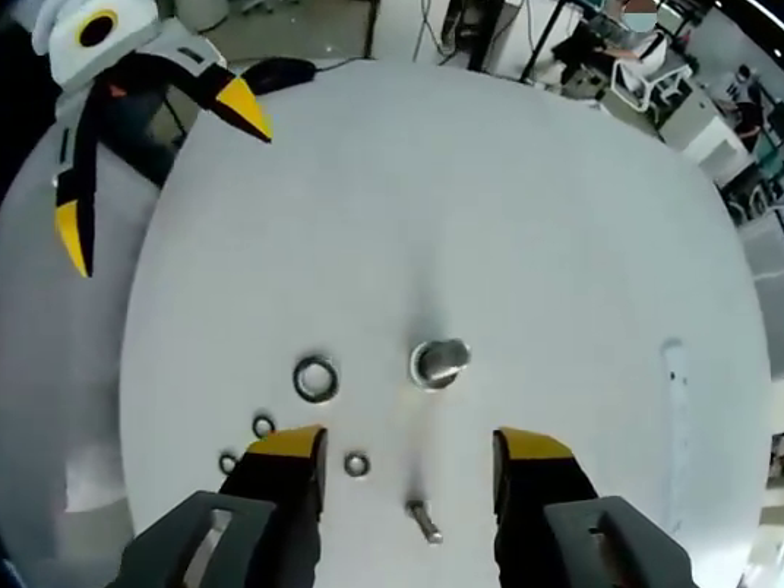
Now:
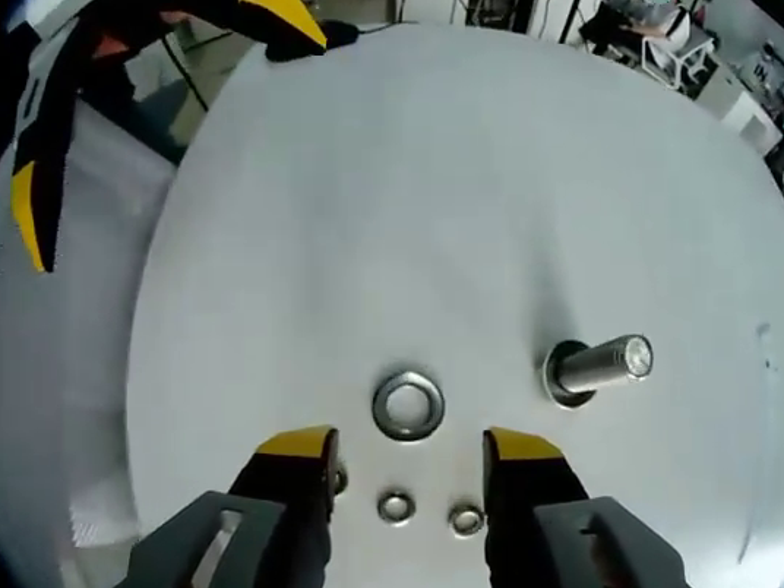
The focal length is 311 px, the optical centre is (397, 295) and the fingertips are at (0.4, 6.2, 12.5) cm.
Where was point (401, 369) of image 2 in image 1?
[313, 353]
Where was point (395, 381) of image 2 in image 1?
[309, 361]
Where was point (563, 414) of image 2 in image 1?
[427, 395]
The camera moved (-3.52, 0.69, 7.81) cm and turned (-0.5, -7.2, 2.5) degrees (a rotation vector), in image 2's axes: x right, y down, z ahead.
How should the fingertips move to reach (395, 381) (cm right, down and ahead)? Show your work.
Match in image 1: (309, 361)
Lens distortion: too large to triangulate
Depth by eye ~ 15.3 cm
Right of the camera = (x - centre x) * depth / focal length = (395 - 397) * 15.3 / 311 = -0.1 cm
Down from the camera = (y - centre y) * depth / focal length = (381 - 295) * 15.3 / 311 = 4.2 cm
From the fingertips = (right, down, depth) - fingertips = (-0.1, 4.2, 15.3) - (0.4, 6.2, 12.5) = (-0.5, -2.0, 2.8) cm
Between the fingers? no
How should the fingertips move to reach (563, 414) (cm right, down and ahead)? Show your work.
Match in image 1: (427, 395)
Lens distortion: too large to triangulate
Depth by eye ~ 14.5 cm
Right of the camera ~ 9.2 cm
Down from the camera ~ 6.6 cm
From the fingertips = (right, down, depth) - fingertips = (9.2, 6.6, 14.5) - (0.4, 6.2, 12.5) = (8.8, 0.4, 2.0) cm
Between the fingers? no
